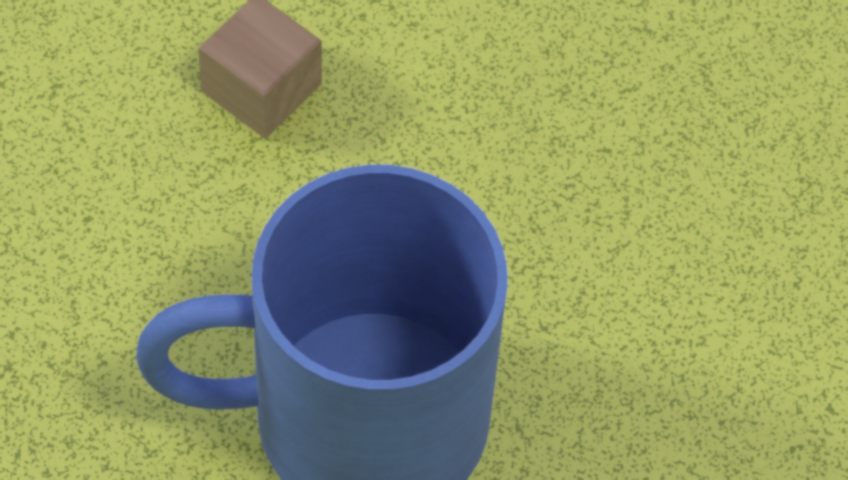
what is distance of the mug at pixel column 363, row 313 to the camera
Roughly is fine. 93 centimetres
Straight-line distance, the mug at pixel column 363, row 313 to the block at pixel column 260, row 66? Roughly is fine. 9 centimetres
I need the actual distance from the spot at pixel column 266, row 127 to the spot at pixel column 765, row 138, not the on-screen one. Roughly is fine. 17 centimetres
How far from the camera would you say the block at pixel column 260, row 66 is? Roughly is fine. 95 centimetres
